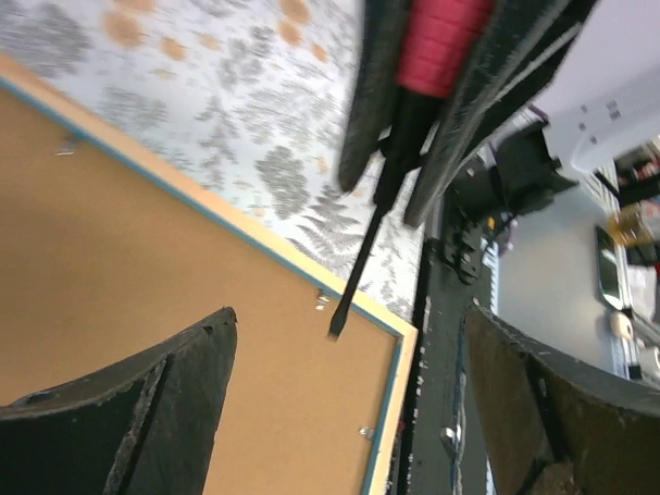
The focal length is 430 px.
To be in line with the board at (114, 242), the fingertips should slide 15.8 cm to the left.
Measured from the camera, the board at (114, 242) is 28.3 cm away.
